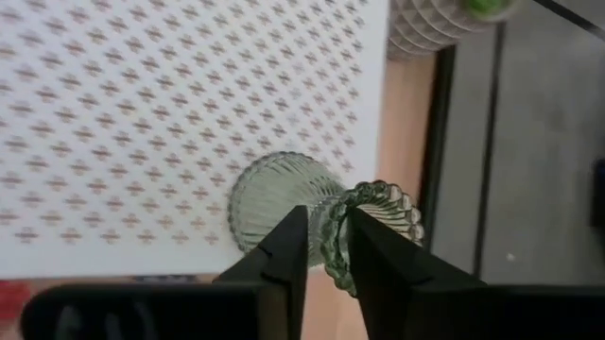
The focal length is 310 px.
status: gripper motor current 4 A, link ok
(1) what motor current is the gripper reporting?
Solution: The gripper motor current is 4 A.
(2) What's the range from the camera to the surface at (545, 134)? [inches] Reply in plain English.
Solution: Measured from the camera, the surface at (545, 134) is 76.4 inches away.
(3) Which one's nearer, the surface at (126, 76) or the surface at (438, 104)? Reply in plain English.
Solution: Measured from the camera, the closer of the surface at (126, 76) and the surface at (438, 104) is the surface at (126, 76).
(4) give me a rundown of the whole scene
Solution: A gripper's dark fingers are at a ribbed, clear glass-like item with a wavy rim, next to a round, greenish clear piece on a white patterned surface. A wood-toned strip runs along the right side of that surface, with a grey area beyond it. Part of a ribbed, light-coloured container with something green in it shows at the top.
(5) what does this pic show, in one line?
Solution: A wrist or hand-held gripper view of dark fingers at a ribbed, clear glass-like item, over the edge of a white patterned surface.
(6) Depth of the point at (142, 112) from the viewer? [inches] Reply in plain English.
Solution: In this image, the depth of the point at (142, 112) is roughly 6.1 inches.
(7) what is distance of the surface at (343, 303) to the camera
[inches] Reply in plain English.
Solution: Relative to the camera, the surface at (343, 303) sits at a depth of 14.8 inches.
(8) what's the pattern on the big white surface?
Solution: Rows of small brownish marks
